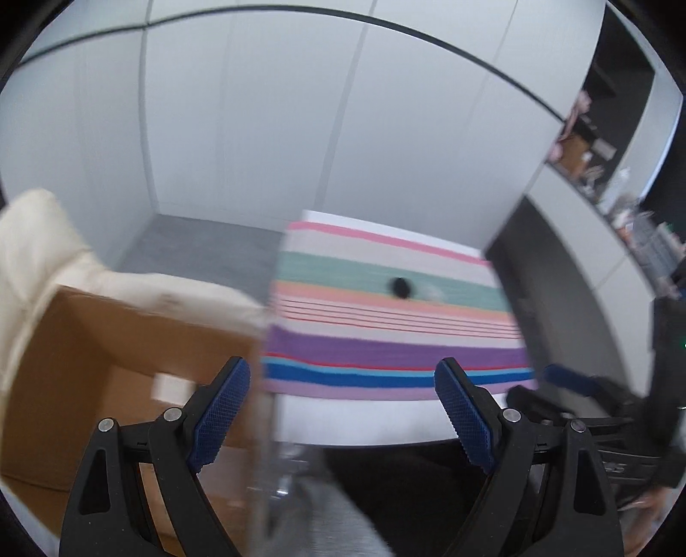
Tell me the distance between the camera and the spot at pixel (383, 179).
The camera is 40.0 inches from the spot at pixel (383, 179).
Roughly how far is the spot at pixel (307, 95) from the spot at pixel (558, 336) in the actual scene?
They're about 69.5 inches apart.
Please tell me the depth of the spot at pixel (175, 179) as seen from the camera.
Its depth is about 39.5 inches.
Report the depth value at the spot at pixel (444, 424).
Roughly 15.1 inches from the viewpoint.
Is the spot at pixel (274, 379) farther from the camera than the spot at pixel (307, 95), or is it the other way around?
I'd go with the spot at pixel (307, 95).
